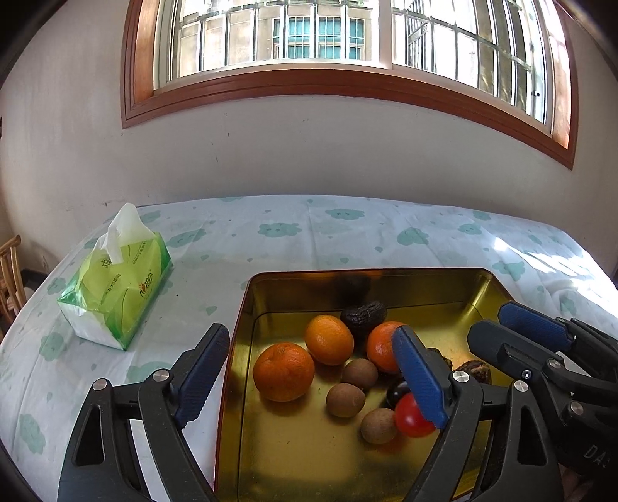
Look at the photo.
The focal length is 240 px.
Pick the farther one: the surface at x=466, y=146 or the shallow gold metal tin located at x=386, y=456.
the surface at x=466, y=146

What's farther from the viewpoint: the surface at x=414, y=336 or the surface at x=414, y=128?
the surface at x=414, y=128

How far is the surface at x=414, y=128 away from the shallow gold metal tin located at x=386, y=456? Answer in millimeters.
approx. 610mm

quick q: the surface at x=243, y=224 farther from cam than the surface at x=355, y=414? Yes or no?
yes

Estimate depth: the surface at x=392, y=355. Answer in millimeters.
approx. 150mm

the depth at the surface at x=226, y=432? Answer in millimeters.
approx. 94mm

